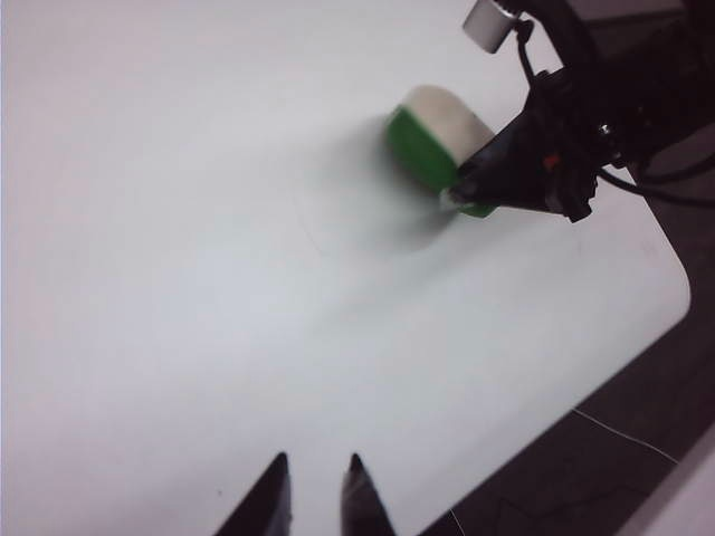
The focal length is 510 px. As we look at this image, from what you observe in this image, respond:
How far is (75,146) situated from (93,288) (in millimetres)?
95

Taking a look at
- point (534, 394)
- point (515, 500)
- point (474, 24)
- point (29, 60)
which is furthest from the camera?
point (515, 500)

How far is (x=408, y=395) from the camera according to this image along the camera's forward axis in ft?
1.186

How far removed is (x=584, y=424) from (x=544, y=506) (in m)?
0.238

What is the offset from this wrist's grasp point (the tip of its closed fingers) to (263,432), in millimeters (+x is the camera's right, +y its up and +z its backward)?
(-55, -63, -219)

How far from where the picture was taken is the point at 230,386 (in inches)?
12.38

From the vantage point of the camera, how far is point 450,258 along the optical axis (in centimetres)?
41.8

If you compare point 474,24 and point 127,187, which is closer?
point 474,24

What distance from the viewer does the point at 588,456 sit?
126.1cm

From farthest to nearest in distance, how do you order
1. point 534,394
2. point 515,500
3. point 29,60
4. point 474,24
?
point 515,500 → point 534,394 → point 29,60 → point 474,24

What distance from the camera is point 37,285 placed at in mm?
289

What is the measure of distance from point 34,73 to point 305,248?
207mm

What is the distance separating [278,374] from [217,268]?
0.265ft

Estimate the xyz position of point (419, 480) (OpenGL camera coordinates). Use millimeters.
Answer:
(36, -143, -345)

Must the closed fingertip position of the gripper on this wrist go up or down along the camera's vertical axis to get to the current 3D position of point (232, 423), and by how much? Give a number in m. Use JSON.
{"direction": "down", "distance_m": 0.056}

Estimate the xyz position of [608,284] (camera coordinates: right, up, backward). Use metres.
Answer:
(0.230, -0.014, -0.485)

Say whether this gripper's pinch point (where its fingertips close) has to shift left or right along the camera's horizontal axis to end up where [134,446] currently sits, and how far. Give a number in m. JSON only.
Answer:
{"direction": "left", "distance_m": 0.120}

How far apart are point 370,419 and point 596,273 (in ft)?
0.899

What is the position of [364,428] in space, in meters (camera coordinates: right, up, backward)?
(-0.002, -0.107, -0.341)

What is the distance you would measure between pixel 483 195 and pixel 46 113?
11.22 inches

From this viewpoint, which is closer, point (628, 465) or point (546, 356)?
point (546, 356)

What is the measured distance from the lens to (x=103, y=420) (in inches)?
11.09

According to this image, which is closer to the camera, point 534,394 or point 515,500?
point 534,394

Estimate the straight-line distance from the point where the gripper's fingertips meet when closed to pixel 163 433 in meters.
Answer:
0.231

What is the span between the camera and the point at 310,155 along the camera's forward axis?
394 mm

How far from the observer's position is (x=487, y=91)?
0.504 metres

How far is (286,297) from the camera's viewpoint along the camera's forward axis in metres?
0.349
